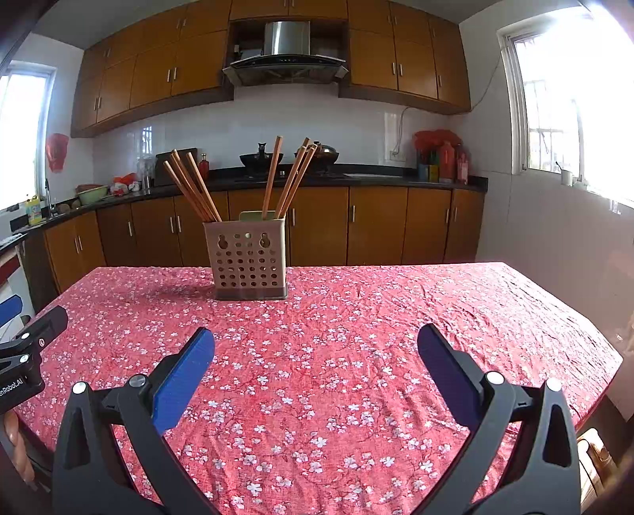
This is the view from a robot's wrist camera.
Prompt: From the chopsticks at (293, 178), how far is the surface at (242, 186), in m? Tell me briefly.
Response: Approximately 1.20 metres.

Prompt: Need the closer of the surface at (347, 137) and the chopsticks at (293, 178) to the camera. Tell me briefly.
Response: The chopsticks at (293, 178), by the look of it.

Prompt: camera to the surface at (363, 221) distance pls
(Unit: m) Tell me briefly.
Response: 1.60 metres from the camera.

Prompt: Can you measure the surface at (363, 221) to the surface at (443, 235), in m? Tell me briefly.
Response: Close to 0.67 metres.

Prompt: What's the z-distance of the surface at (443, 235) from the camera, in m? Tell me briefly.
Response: It's roughly 1.70 metres from the lens.

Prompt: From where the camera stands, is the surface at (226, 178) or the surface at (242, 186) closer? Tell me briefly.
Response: The surface at (242, 186).

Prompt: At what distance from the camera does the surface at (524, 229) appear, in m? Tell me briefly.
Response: Somewhere near 1.25 metres.

